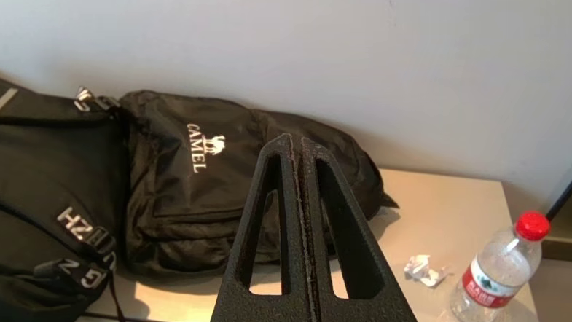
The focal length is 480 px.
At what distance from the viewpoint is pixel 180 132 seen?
0.685m

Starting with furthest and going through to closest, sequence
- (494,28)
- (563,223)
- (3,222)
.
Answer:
(563,223), (494,28), (3,222)

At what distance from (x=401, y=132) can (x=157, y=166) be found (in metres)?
0.393

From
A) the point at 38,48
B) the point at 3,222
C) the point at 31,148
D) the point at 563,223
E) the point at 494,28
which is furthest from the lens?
the point at 563,223

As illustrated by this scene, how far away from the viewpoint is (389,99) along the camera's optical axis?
74.1 cm

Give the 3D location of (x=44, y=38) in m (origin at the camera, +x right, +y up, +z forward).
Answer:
(-0.374, 0.190, 0.711)

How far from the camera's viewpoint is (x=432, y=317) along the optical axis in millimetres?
654

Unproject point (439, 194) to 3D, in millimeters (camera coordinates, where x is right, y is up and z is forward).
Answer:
(254, -57, 810)

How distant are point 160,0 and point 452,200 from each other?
1.821 feet

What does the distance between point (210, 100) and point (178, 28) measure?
0.401 feet

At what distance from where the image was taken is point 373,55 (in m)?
0.689

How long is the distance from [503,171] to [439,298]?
0.927 feet

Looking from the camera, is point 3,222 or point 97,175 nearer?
point 3,222

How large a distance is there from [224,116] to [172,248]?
0.697 ft

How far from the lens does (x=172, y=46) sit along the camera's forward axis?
70.4cm

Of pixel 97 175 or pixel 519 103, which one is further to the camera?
pixel 519 103

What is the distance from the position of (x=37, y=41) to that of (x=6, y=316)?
0.430m

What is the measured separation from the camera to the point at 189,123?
69.6 cm

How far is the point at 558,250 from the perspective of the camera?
0.990 meters

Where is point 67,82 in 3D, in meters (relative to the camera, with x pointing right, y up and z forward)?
(-0.366, 0.131, 0.770)

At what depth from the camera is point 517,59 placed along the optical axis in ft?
2.218

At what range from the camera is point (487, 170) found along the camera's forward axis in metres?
0.833

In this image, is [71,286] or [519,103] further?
[519,103]
